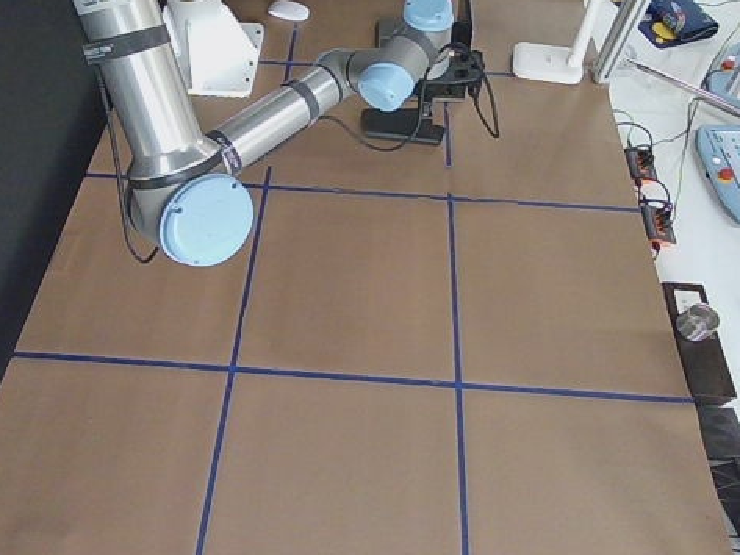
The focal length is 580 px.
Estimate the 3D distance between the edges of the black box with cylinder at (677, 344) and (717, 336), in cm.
9.4
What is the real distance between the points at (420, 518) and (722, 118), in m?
1.287
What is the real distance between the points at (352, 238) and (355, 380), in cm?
29.5
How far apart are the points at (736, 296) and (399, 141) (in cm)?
78.6
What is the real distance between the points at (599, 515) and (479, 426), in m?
0.215
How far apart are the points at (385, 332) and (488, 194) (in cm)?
39.6
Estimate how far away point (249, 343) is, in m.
1.056
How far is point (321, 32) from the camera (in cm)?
156.0
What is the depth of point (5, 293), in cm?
117.7
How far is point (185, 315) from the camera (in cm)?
108.4
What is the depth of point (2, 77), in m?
1.071
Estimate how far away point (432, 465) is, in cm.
93.4
